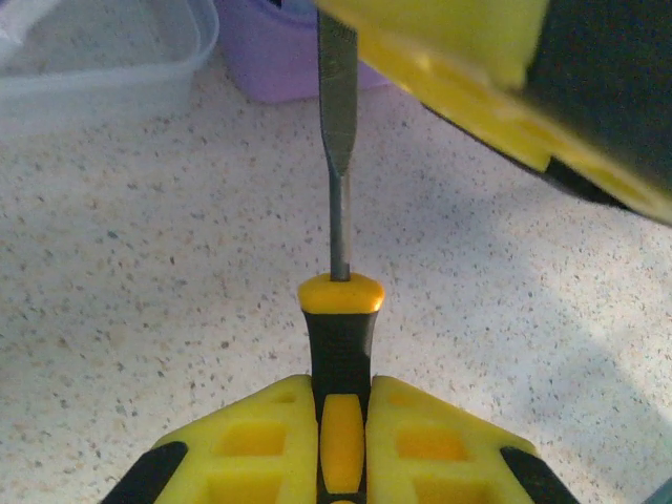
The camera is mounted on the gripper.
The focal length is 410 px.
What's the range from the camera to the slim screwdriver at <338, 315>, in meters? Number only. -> 0.078
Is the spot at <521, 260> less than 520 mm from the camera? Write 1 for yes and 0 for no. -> 1
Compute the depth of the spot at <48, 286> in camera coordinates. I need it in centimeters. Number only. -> 17.7
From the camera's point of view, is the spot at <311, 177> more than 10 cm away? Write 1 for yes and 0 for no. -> 1
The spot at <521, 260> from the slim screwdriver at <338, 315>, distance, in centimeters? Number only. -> 24.1
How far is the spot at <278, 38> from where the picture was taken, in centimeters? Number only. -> 18.1
